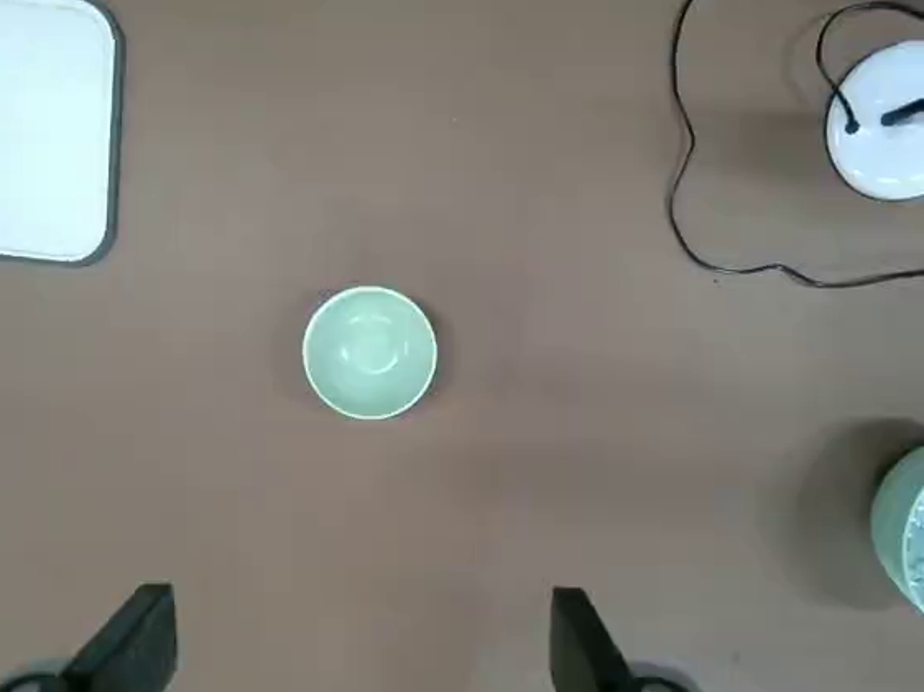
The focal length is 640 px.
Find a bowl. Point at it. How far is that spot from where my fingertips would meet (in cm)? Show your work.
Where the fingertips would meet: pixel (366, 597), depth ~ 15.6 cm
Bowl: pixel (369, 354), depth ~ 62.3 cm
Forward = object depth - fingertip depth = 62.3 - 15.6 = 46.7 cm
Right of the fingertips ~ -2.2 cm
Down from the fingertips ~ -8.6 cm
Total distance = sqrt(forward**2 + right**2 + down**2) = sqrt(46.7**2 + (-2.2)**2 + (-8.6)**2) = 47.5 cm
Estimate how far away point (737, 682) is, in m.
0.68
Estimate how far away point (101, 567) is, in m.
0.67
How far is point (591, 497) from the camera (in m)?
0.65
